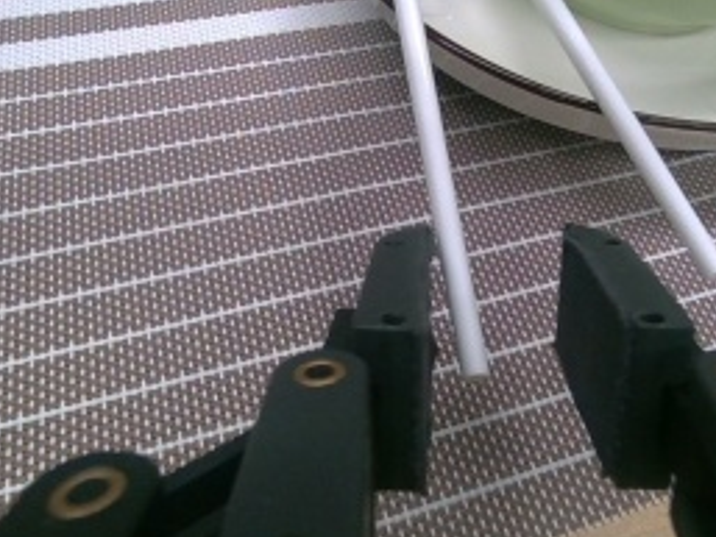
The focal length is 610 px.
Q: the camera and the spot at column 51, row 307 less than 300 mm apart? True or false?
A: True
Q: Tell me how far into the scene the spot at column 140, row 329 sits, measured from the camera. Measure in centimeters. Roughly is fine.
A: Approximately 14 cm
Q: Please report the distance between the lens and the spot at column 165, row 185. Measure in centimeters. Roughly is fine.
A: Approximately 16 cm
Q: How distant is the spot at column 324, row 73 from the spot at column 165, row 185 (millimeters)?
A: Approximately 55 mm
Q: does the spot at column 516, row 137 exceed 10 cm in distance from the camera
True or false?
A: True
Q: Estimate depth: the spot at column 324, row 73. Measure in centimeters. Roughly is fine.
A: Approximately 17 cm
